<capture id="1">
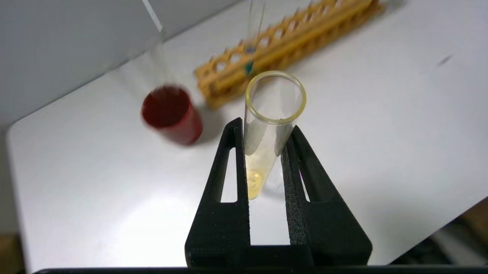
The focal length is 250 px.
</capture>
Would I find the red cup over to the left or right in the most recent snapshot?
left
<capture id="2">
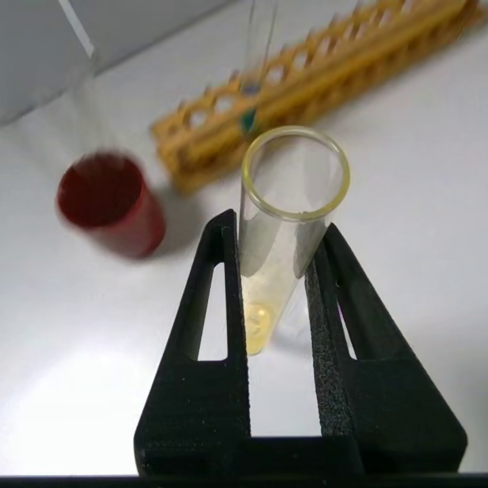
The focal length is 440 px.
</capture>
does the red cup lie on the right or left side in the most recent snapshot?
left
